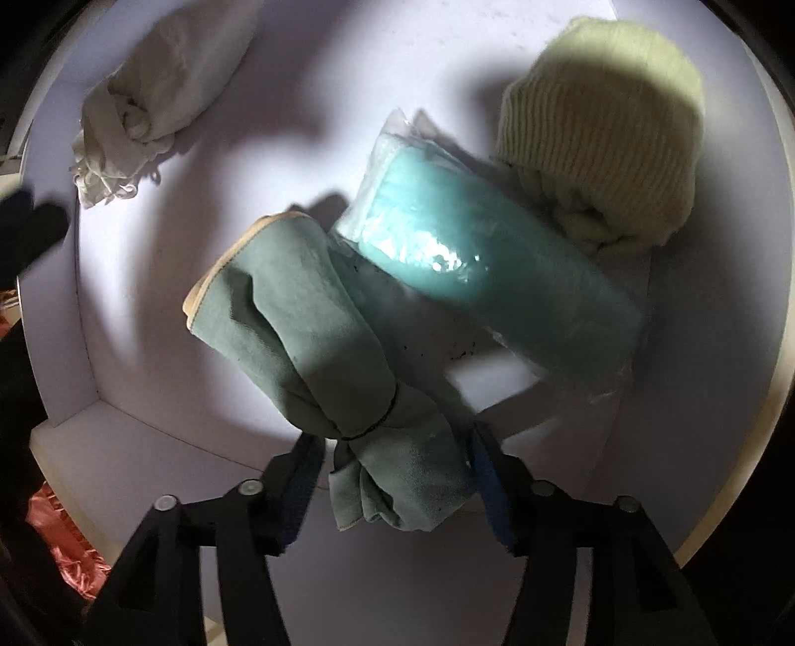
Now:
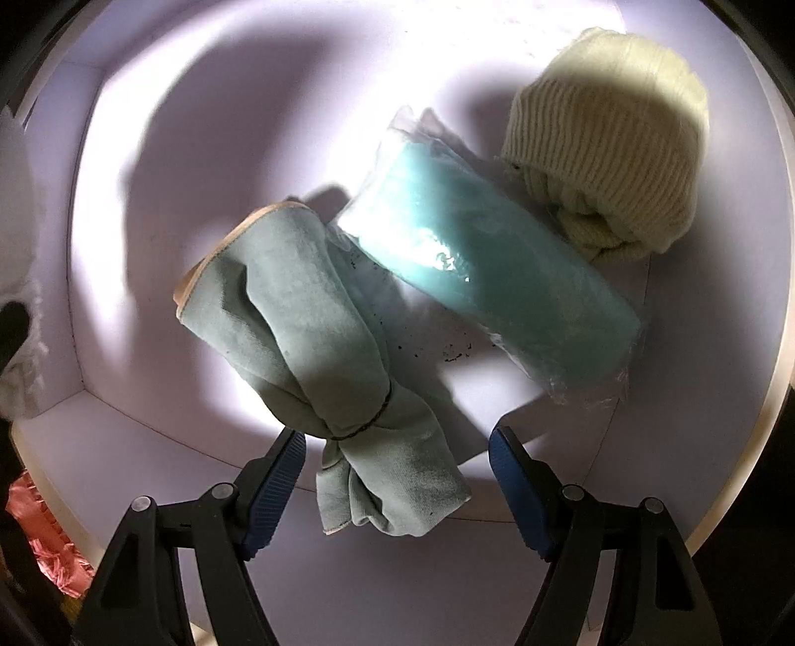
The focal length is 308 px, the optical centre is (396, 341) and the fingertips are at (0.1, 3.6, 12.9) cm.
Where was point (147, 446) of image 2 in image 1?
[164, 451]
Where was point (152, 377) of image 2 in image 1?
[167, 385]
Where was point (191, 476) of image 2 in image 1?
[208, 477]
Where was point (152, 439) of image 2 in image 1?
[169, 444]
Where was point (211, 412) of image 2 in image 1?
[226, 417]
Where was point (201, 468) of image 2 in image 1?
[218, 470]
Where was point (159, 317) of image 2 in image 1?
[170, 328]
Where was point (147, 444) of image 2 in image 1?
[164, 449]
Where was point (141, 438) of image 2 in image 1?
[158, 444]
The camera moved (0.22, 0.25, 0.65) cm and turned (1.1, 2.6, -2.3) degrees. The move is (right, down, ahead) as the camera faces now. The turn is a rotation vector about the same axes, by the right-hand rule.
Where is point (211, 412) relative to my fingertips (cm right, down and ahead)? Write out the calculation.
Match in image 1: (226, 417)
Lens distortion: too large to triangulate
Depth by eye ~ 15.0 cm
Right of the camera ~ -10.6 cm
Down from the camera ~ 4.1 cm
From the fingertips = (right, down, depth) - fingertips = (-10.6, 4.1, 15.0) - (0.1, 3.6, 12.9) = (-10.7, 0.5, 2.1) cm
Between the fingers? no
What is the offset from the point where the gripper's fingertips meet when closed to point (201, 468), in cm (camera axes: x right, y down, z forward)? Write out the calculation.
Match in image 1: (218, 470)
Lens distortion: too large to triangulate
Depth by eye ~ 15.3 cm
Right of the camera ~ -12.3 cm
Down from the camera ~ 8.0 cm
From the fingertips = (right, down, depth) - fingertips = (-12.3, 8.0, 15.3) - (0.1, 3.6, 12.9) = (-12.4, 4.4, 2.4) cm
Between the fingers? no
